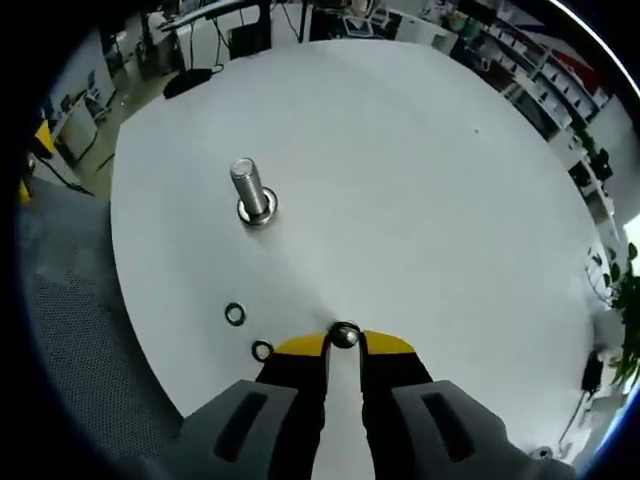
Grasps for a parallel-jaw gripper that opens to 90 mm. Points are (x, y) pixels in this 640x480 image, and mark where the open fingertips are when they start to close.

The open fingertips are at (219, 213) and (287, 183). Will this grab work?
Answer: Yes

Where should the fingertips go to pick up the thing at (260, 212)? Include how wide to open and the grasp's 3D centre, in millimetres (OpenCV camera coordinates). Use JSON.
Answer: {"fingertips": [[227, 204], [275, 183]], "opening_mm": 41, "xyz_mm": [-65, -35, 150]}

